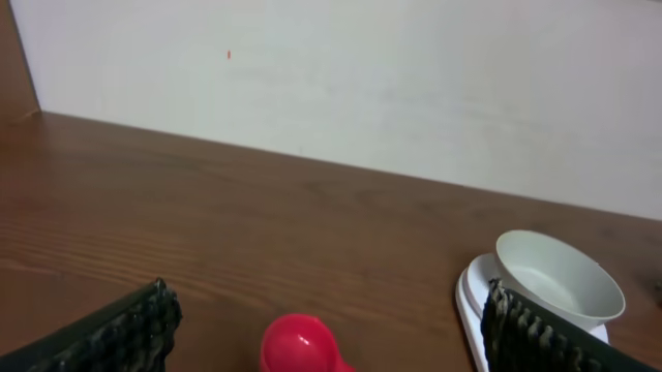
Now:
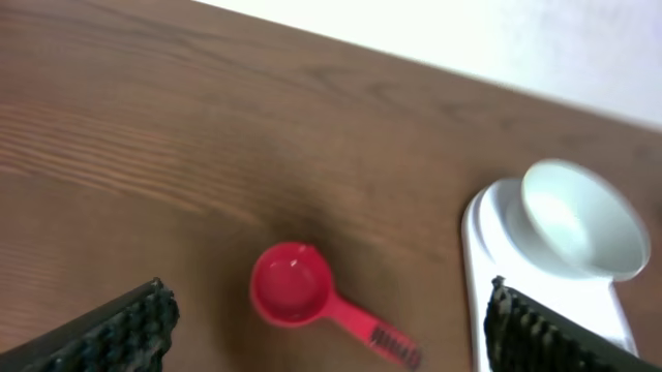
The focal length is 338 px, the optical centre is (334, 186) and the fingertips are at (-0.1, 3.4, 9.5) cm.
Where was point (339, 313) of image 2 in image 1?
out of view
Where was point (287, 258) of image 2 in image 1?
[293, 331]
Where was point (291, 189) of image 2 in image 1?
[293, 277]
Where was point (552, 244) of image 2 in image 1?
[539, 300]
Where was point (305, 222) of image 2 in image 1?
[309, 304]
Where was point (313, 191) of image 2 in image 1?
[314, 277]
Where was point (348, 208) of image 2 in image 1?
[347, 290]
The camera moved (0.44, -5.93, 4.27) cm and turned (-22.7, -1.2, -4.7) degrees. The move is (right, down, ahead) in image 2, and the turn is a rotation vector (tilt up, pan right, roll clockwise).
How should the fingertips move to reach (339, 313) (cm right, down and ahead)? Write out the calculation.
In image 1: out of view, so can't triangulate
Estimated depth ~ 26.5 cm
Right of the camera = (x - centre x) * depth / focal length = (339 - 334) * 26.5 / 338 = 0.4 cm
Down from the camera = (y - centre y) * depth / focal length = (313 - 186) * 26.5 / 338 = 10.0 cm
Offset = (right, down, depth) - fingertips = (0.4, 10.0, 26.5) - (-0.1, 3.4, 9.5) = (0.5, 6.6, 17.0) cm
Between the fingers? no
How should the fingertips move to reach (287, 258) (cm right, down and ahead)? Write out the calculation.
In image 1: (293, 331)
Lens distortion: small
Without the rotation = (293, 331) rotated by (22.7, 1.2, 4.7) degrees = (298, 186)
Shift in y = 186 - 258 = -72 px
Pixels from centre = 186 - 186 = 0 px
Depth = (focal length * move down - pixels from centre * move ahead) / shift = (338 * (-5.93) - 0 * 4.27) / (-72) = (-2004.34 - 0) / (-72) = -2004.34 / (-72) = 27.8 cm
Right of the camera = (x - centre x) * depth / focal length = (287 - 334) * 27.8 / 338 = -3.9 cm
Down from the camera = (y - centre y) * depth / focal length = (258 - 186) * 27.8 / 338 = 5.9 cm
Offset = (right, down, depth) - fingertips = (-3.9, 5.9, 27.8) - (-0.1, 3.4, 9.5) = (-3.8, 2.5, 18.3) cm
Between the fingers? no
